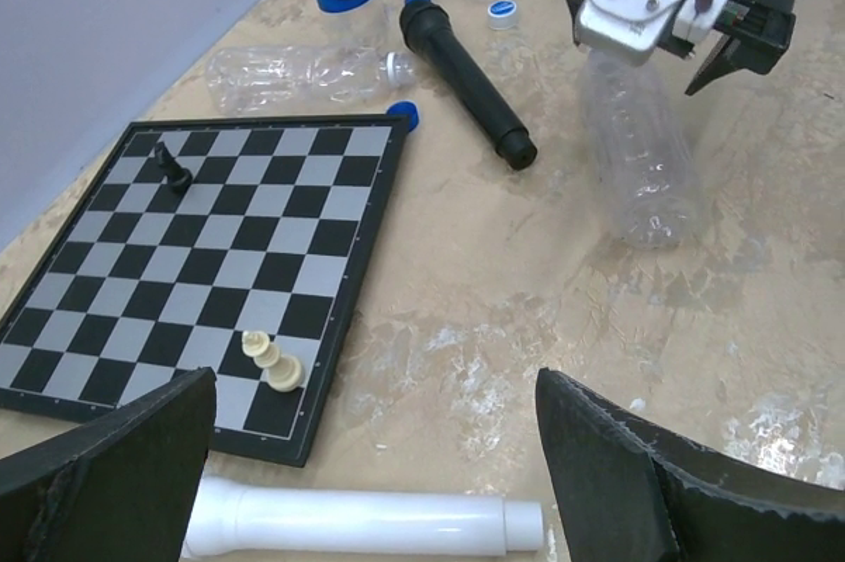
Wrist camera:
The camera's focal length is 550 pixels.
**Question:** With zero at the image's left edge, would a horizontal ruler reading at the white stick at (236,516) exceed one at the bottle at (653,195)?
**Answer:** no

**Question:** If columns are counted from the image's left edge, is the bottle at (653,195)'s column number minus the white stick at (236,516)'s positive or negative?
**Answer:** positive

